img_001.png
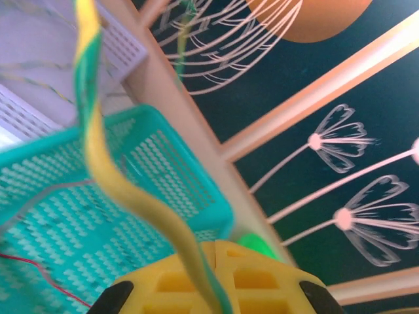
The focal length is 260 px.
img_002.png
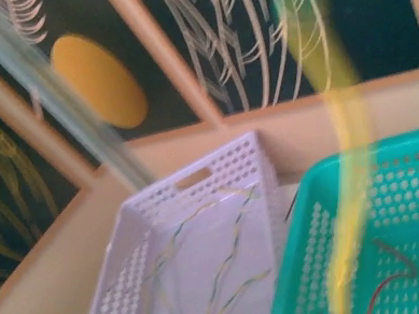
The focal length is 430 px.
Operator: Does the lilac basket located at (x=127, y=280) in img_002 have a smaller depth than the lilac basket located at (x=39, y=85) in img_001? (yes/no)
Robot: no
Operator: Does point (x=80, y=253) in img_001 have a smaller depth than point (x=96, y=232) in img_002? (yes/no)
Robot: yes
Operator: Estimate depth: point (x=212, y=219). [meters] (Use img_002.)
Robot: approx. 0.662 meters
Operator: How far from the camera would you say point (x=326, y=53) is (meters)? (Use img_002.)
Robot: approx. 0.487 meters
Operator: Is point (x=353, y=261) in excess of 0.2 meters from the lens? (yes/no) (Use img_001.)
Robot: yes
